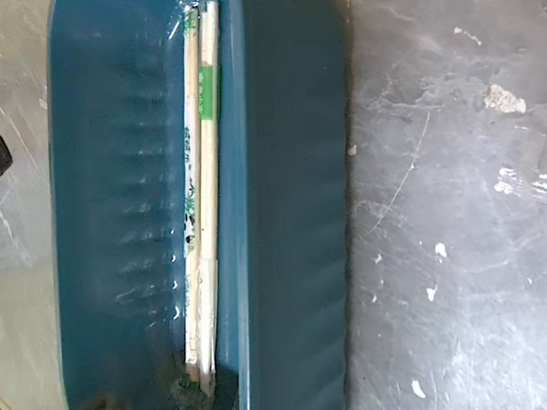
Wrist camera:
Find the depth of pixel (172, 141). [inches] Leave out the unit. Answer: 12.3
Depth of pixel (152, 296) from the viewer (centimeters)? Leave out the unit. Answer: 32.4
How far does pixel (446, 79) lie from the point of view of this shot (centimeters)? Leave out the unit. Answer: 17.8
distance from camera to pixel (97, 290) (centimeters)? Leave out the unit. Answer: 30.7
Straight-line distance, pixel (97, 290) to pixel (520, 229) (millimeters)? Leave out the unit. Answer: 229
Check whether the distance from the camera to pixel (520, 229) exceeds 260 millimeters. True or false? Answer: false
